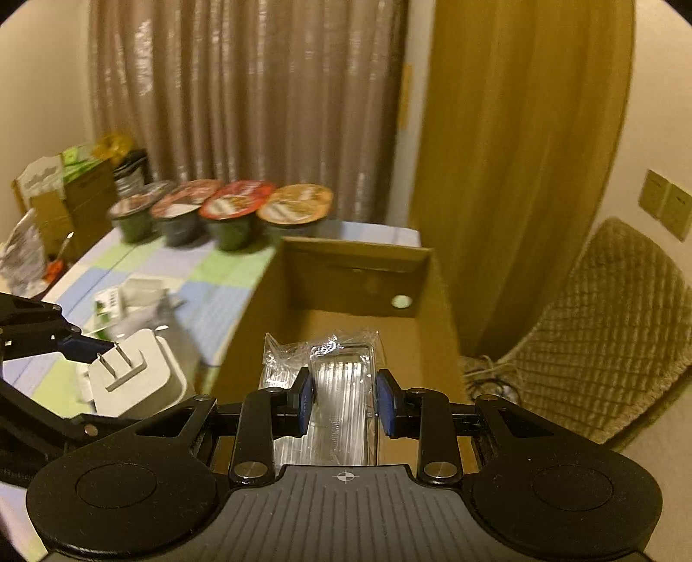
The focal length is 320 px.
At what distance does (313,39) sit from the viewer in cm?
110.1

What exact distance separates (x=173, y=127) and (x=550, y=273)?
1787 mm

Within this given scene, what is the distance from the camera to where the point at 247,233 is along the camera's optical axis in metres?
0.627

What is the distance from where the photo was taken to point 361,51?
1.111 m

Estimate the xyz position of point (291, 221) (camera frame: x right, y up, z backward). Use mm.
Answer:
(-94, 140, -568)

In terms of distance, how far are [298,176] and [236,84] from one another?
22.78 inches

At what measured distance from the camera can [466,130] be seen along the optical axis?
0.587 meters

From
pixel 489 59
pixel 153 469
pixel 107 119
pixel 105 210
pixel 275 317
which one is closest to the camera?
pixel 153 469

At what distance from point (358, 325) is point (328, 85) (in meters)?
1.241

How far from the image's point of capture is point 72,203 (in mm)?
932

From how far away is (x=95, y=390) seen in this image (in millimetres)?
145

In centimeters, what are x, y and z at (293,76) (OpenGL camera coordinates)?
(-23.5, 104.1, -124.8)

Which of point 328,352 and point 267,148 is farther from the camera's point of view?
point 267,148

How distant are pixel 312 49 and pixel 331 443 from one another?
155.4 cm

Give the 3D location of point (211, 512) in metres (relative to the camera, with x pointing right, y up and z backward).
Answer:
(-0.023, -0.037, -0.044)

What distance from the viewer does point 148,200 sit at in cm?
64.0

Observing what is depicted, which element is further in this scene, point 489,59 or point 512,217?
point 512,217

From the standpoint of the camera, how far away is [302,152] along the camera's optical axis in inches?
58.08

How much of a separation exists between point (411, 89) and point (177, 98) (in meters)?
1.196

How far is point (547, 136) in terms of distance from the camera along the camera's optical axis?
55.6 centimetres

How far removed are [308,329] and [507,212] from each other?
21.56 inches

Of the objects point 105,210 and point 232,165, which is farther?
point 232,165

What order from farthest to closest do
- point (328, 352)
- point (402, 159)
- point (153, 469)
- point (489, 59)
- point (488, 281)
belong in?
point (402, 159)
point (488, 281)
point (489, 59)
point (328, 352)
point (153, 469)
